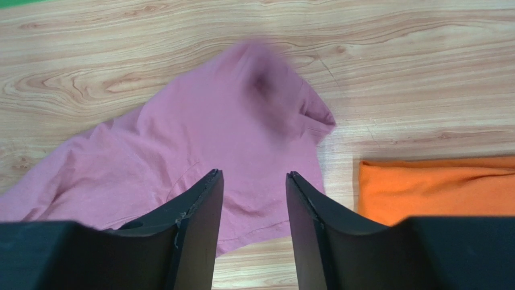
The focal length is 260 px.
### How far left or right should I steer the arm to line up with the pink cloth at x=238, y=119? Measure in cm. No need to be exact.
For the pink cloth at x=238, y=119: 2cm left.

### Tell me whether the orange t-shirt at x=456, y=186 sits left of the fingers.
No.

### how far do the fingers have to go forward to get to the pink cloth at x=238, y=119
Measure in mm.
142mm ahead.

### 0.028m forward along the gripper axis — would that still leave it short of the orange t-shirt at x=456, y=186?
Yes.

